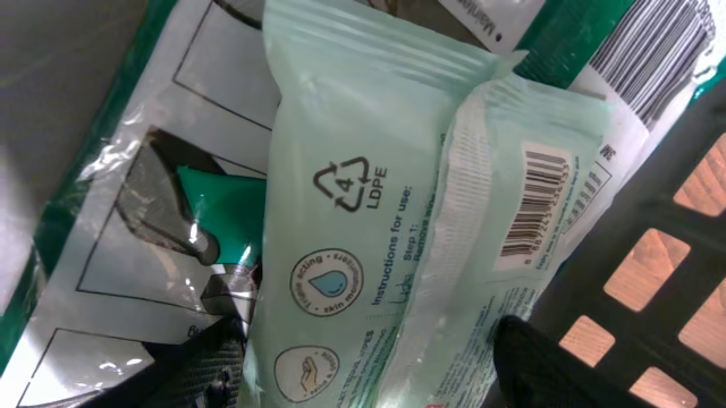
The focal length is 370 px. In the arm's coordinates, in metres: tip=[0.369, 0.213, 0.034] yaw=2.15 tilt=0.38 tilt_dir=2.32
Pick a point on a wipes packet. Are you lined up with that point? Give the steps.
Wipes packet: at (374, 228)
Going straight down, the gripper lands at: (361, 334)
Gap right in the image: about -0.002 m
Gap up in the image: about 0.037 m
Image right, in the arm's axes = (cos(yaw), sin(yaw)) = (cos(2.15), sin(2.15)) = (-0.547, 0.837)
Image up, in the arm's axes = (-sin(yaw), cos(yaw)) = (-0.837, -0.547)
Move = gap right * image right + gap up * image up = -0.002 * (-0.547, 0.837) + 0.037 * (-0.837, -0.547) = (-0.030, -0.022) m
New position = tip + move = (0.369, 0.213) + (-0.030, -0.022) = (0.339, 0.191) m
Length of the move = sqrt((-0.030)^2 + (-0.022)^2) = 0.037 m
Lined up (within 0.02 m)? 0.037 >= 0.02, so no
